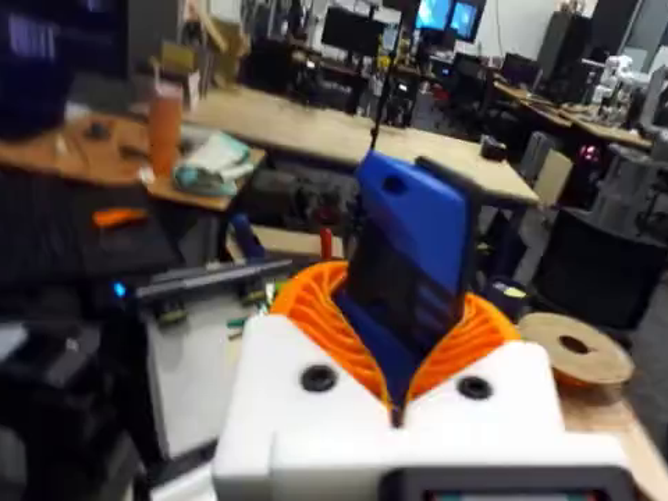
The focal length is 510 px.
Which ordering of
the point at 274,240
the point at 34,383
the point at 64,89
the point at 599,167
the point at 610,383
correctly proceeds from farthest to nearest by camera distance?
the point at 599,167, the point at 64,89, the point at 274,240, the point at 610,383, the point at 34,383

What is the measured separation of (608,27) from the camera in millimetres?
5521

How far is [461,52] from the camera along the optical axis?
5857 millimetres

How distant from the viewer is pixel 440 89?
5.575 metres

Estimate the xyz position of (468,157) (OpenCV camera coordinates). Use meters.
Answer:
(0.709, -0.489, 2.623)

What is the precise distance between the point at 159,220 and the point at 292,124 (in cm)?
151.6

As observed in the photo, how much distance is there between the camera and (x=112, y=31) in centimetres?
183.2

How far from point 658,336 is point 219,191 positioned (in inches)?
102.53

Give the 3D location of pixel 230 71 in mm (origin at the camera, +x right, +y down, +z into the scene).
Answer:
(-591, -1034, 2992)

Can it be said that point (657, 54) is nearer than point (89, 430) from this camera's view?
No

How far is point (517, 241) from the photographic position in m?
2.345

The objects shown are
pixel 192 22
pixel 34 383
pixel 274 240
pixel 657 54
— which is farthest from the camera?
pixel 657 54

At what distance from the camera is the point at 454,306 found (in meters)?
0.143

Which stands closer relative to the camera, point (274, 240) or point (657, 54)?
point (274, 240)

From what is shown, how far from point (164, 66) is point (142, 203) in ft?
4.951

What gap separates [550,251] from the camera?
1944 millimetres

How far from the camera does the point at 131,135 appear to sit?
6.185 ft

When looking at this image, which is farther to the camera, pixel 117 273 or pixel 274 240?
pixel 274 240

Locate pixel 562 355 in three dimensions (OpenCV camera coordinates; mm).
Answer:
(401, 185, 862)

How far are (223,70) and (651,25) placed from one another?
15.743ft

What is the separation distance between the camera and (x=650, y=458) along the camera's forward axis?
734 mm

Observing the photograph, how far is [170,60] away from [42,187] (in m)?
1.572

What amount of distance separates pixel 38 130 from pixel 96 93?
0.451 meters
